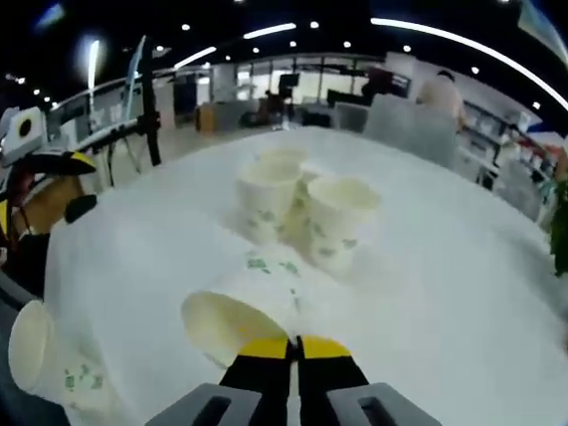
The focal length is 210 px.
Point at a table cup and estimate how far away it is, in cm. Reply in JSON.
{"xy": [344, 204], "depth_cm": 18.1}
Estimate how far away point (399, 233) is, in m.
0.291
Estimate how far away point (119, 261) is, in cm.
21.0
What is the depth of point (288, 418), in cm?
11.0
